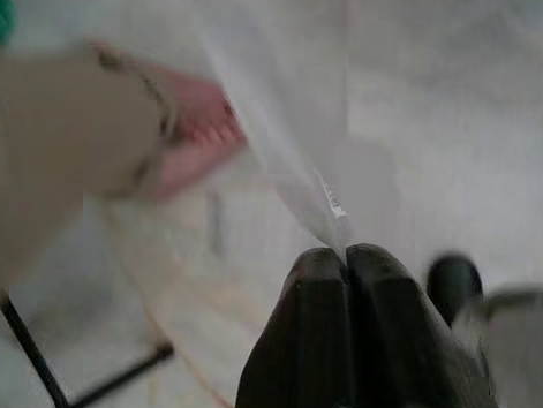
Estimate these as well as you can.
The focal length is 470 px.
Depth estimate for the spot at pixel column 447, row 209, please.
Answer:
The depth is 60.9 centimeters.
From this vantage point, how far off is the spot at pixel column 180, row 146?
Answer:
Close to 63.8 centimeters.
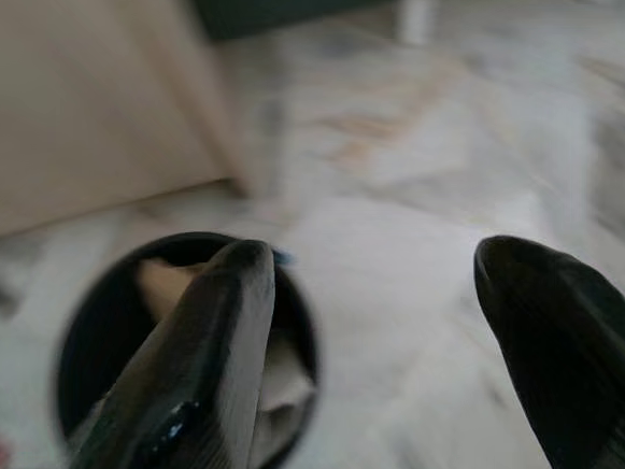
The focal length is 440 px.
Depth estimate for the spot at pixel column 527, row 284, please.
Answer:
The depth is 7.6 centimeters.
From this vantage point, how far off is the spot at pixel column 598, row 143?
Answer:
Close to 76.8 centimeters.
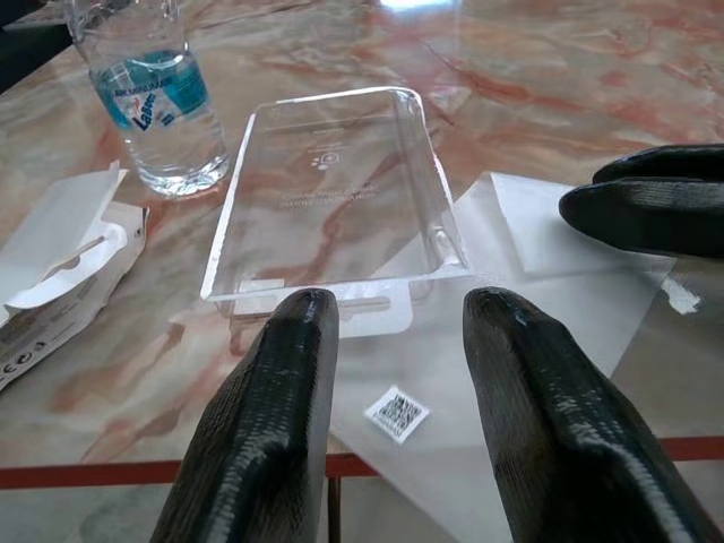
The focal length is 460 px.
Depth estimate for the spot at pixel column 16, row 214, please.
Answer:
The depth is 25.9 centimeters.
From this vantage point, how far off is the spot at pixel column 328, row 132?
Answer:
Close to 29.0 centimeters.
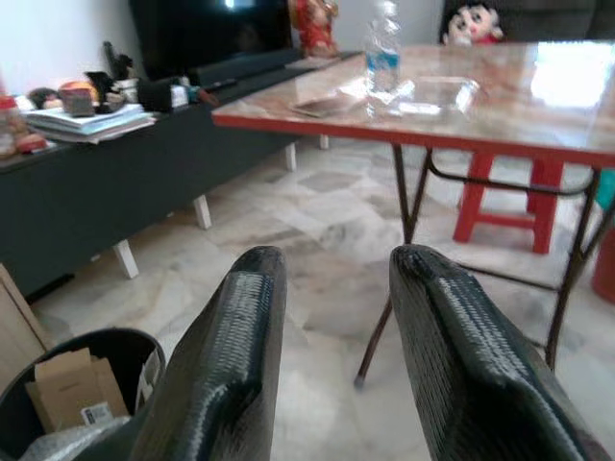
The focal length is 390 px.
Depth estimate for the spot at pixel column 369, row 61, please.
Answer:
The depth is 59.7 centimeters.
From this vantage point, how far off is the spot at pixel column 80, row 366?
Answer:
Close to 74.3 centimeters.
